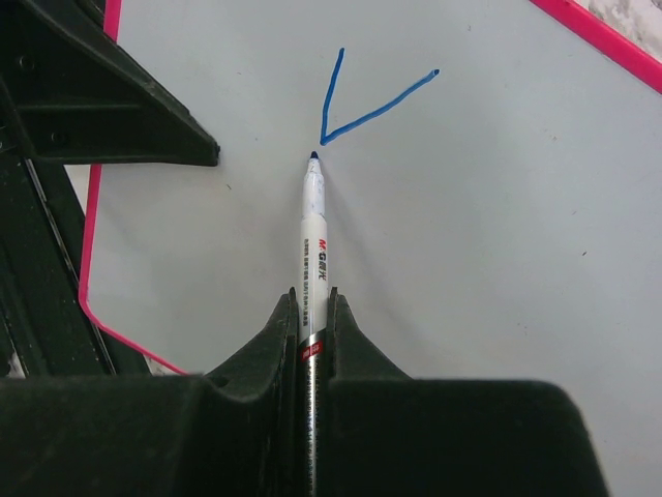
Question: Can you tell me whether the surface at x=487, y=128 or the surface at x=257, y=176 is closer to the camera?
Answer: surface at x=487, y=128

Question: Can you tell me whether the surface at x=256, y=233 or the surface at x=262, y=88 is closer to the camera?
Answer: surface at x=262, y=88

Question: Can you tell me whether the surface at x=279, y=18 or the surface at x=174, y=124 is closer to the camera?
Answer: surface at x=279, y=18

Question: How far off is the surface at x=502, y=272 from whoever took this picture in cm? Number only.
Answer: 17.0

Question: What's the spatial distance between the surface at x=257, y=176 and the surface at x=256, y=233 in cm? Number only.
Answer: 3.1

